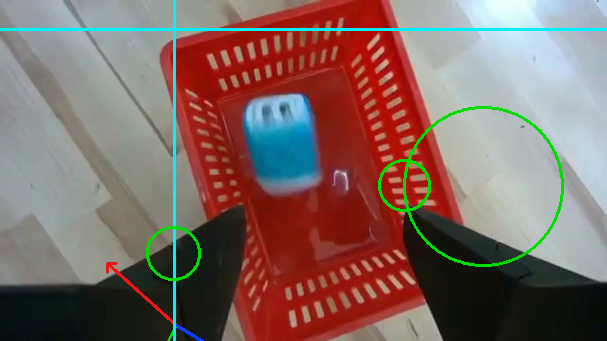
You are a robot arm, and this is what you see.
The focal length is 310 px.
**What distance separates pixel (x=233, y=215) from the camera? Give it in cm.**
9.4

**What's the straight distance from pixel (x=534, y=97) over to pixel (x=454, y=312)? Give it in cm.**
22.0

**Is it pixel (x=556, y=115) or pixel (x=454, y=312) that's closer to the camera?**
pixel (x=454, y=312)

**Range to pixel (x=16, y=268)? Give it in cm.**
18.6

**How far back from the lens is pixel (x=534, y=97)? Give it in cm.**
22.8

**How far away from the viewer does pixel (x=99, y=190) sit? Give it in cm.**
19.3

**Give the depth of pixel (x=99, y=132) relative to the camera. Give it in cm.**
19.5

